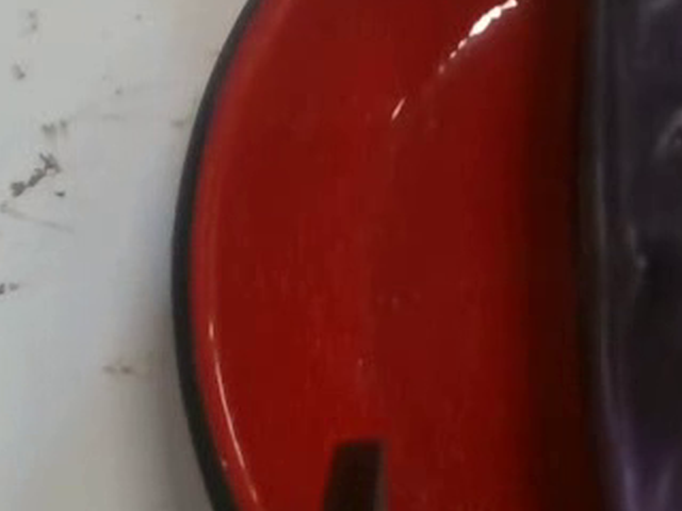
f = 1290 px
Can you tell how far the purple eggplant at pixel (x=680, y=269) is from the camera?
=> 21.9 cm
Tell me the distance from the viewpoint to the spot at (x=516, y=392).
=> 24.1 cm
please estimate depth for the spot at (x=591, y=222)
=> 22.9 cm
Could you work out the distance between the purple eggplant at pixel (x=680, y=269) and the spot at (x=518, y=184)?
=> 4.9 cm
